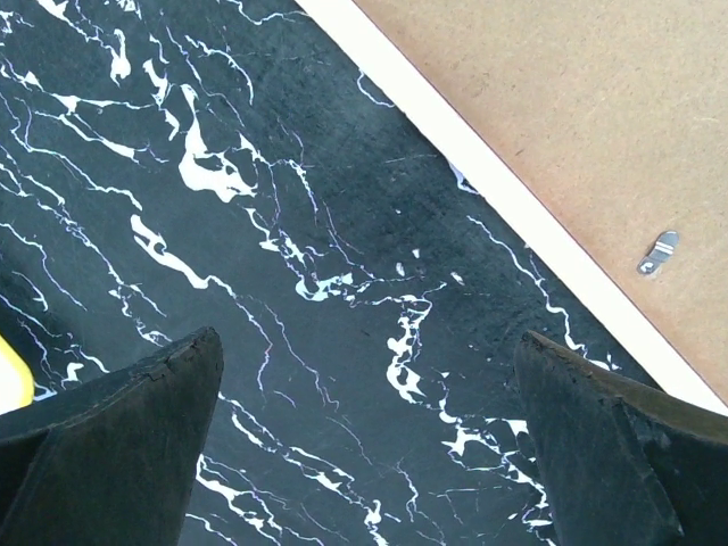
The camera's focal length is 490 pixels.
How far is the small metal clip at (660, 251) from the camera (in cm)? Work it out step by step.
Actual span ≈ 2.3 cm
Edge pixels: (644, 274), (675, 232)
Apparent span = sqrt((675 - 644)^2 + (274 - 232)^2) = 52 px
Depth = focal length * actual span / apparent span = 490 * 2.3 / 52 = 21.7 cm
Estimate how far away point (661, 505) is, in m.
0.074
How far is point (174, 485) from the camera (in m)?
0.114
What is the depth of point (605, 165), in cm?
21.4
